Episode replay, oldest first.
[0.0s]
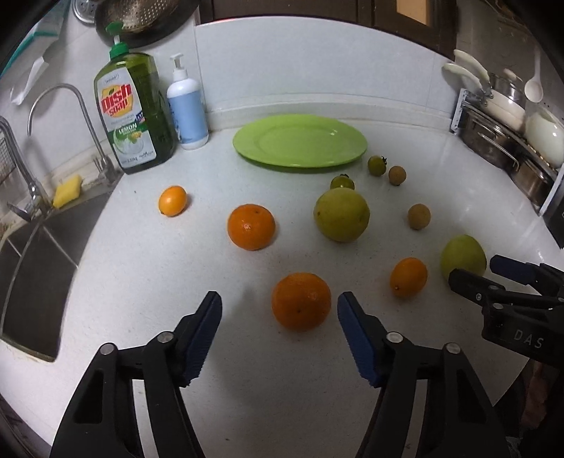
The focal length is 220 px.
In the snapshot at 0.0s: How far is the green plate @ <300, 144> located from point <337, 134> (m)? 0.079
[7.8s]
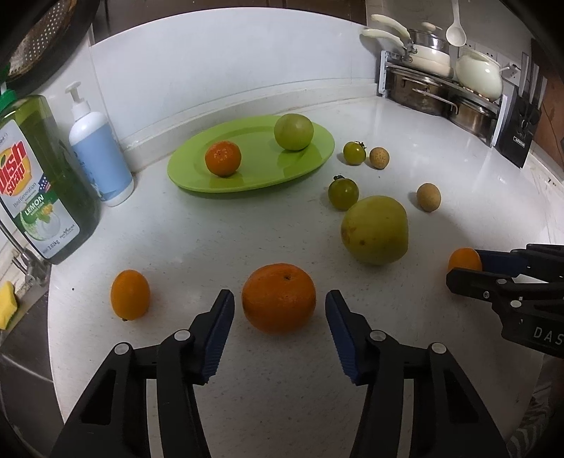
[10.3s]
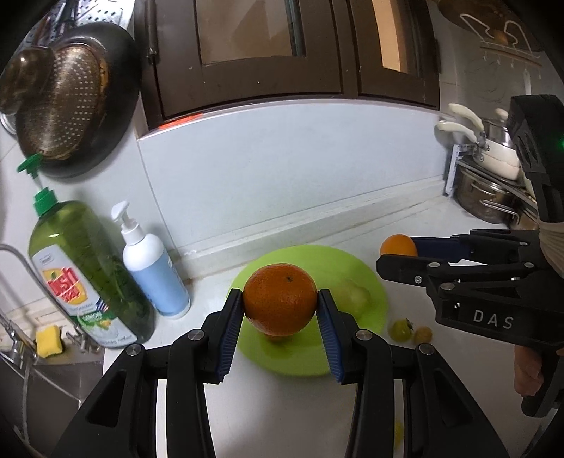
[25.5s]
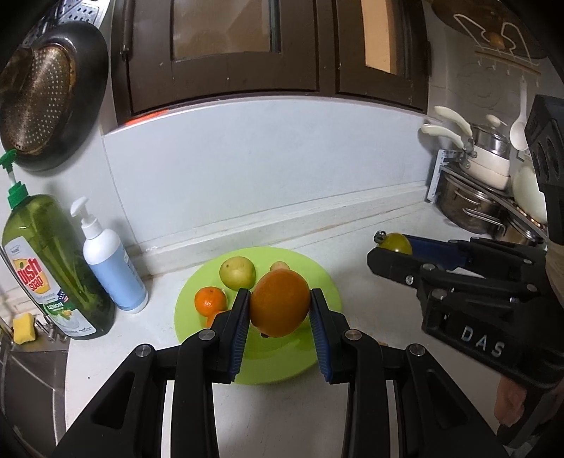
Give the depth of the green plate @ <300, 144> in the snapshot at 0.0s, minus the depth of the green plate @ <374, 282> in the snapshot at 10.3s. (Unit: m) 0.045
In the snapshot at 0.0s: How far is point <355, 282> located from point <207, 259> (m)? 0.136
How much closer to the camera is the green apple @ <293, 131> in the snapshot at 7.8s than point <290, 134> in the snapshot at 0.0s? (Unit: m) 0.125
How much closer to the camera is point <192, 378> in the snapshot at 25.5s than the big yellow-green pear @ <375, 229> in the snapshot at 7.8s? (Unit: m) 0.071
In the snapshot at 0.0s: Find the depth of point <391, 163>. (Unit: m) 0.305
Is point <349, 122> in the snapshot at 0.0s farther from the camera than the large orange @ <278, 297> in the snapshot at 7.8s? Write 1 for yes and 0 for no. 1
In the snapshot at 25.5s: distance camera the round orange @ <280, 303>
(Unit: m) 0.101
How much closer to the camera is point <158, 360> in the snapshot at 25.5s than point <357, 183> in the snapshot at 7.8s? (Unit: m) 0.156
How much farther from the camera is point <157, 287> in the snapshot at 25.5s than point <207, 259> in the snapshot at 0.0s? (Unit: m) 0.121
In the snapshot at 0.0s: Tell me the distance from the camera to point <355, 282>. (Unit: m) 0.174
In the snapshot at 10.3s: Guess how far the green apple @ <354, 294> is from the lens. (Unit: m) 0.243
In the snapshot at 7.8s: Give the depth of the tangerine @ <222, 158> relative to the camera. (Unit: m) 0.214
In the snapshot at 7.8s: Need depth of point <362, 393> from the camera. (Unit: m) 0.095
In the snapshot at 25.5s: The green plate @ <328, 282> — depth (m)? 0.296
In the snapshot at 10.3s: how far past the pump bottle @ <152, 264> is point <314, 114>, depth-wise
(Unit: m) 0.067
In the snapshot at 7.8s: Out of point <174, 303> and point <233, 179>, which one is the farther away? point <233, 179>
